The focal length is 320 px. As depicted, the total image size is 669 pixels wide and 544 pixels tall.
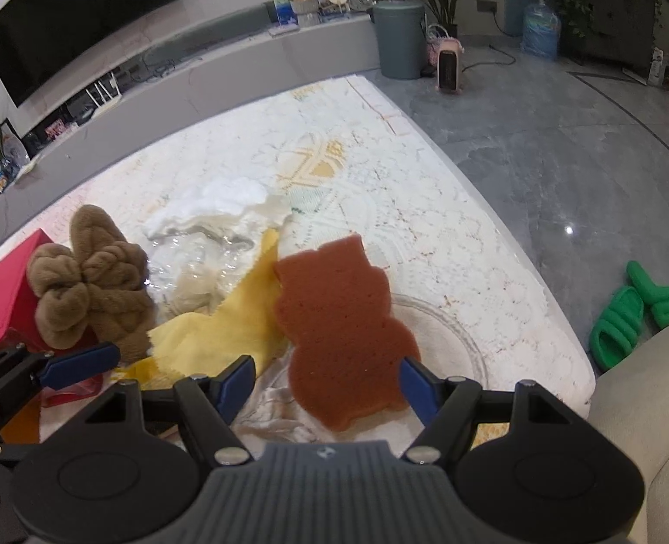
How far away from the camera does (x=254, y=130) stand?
0.426 m

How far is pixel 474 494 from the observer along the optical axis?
4.4cm

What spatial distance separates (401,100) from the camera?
1212 mm

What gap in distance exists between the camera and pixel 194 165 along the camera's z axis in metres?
0.404

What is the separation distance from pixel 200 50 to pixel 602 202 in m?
1.960

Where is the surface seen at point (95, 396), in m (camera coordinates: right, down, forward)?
(-0.219, 0.112, 0.224)

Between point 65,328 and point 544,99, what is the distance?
1.747 metres

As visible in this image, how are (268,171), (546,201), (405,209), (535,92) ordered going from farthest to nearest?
1. (535,92)
2. (546,201)
3. (268,171)
4. (405,209)

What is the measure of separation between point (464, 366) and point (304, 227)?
17.9cm

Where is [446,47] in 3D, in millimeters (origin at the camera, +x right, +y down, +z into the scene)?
(461, -929, 1057)

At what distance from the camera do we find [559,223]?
73.4cm

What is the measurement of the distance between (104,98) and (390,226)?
1925 millimetres

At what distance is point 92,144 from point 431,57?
181.4 centimetres

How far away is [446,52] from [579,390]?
4.383ft

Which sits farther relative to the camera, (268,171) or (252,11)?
(252,11)

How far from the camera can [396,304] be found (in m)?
0.231

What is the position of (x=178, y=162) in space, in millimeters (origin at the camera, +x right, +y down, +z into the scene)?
(-226, -161, 421)

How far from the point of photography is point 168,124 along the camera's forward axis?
1421 mm

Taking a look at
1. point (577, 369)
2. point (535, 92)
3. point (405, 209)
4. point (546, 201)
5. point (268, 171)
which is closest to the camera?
point (577, 369)

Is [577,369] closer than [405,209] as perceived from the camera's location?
Yes

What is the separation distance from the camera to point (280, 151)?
37.6 centimetres

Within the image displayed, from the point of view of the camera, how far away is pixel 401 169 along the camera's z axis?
0.319 m

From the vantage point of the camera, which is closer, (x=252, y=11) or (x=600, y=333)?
(x=600, y=333)
